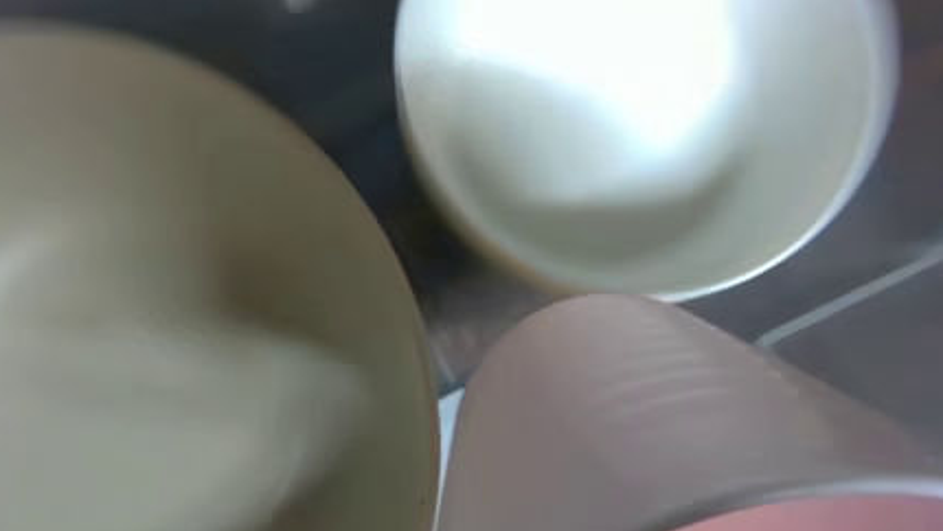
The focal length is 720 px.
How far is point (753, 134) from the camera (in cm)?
20.7
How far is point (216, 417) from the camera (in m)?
0.211
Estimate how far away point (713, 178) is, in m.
0.215
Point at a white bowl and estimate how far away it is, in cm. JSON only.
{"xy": [648, 82], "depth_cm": 22.4}
